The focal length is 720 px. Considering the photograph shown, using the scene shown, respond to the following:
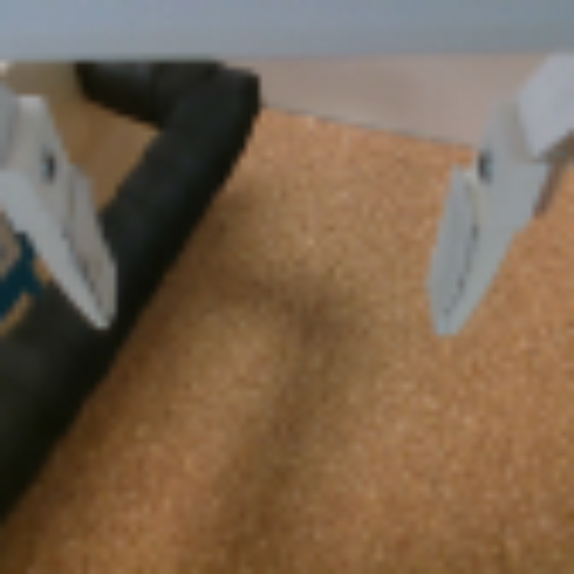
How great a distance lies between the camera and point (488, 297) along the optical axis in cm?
40.2

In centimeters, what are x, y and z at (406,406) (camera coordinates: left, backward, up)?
(-5.7, -36.6, -6.1)

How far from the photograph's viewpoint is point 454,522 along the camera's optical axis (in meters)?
0.330

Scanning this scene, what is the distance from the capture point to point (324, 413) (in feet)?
1.205

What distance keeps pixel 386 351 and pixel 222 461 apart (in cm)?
10.4

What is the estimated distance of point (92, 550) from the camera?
13.13 inches

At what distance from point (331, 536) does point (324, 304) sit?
0.130 meters

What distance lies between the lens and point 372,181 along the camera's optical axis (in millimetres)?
461

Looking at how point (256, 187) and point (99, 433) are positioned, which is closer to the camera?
point (99, 433)

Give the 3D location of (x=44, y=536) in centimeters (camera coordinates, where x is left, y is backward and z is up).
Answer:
(11.6, -33.9, -11.6)

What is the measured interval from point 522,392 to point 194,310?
0.182 m

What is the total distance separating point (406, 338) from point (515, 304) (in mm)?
64

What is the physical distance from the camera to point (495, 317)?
1.291 ft

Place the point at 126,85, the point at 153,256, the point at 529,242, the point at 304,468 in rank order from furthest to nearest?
the point at 529,242, the point at 304,468, the point at 126,85, the point at 153,256

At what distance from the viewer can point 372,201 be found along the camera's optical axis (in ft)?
1.479

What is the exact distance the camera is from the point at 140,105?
0.293 m

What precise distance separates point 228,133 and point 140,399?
0.176 metres

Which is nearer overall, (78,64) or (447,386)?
(78,64)

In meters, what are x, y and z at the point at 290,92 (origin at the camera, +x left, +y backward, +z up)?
(0.002, -0.496, 0.135)

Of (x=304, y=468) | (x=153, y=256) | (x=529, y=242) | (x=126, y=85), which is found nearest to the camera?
(x=153, y=256)

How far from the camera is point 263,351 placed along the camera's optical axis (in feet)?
1.283

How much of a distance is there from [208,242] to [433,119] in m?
0.168
